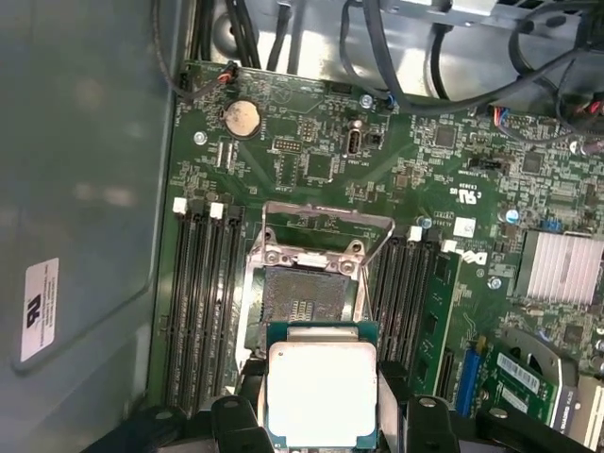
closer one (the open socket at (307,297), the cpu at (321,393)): The cpu
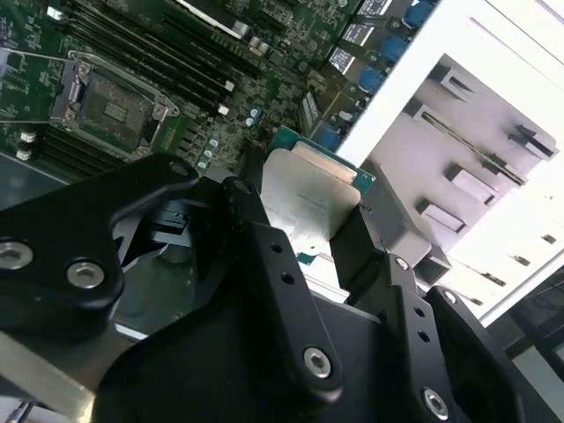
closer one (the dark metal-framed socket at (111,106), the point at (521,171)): The dark metal-framed socket at (111,106)
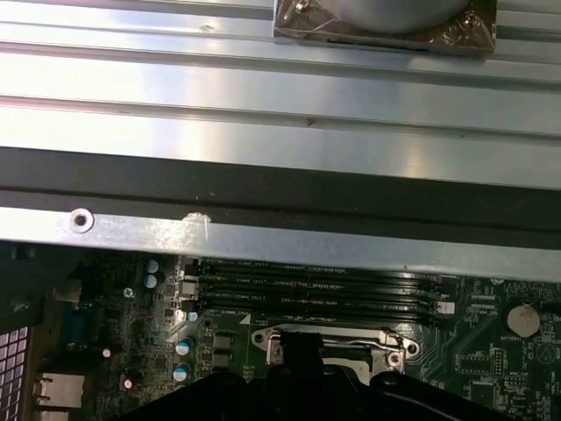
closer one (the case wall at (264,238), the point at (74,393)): The case wall at (264,238)
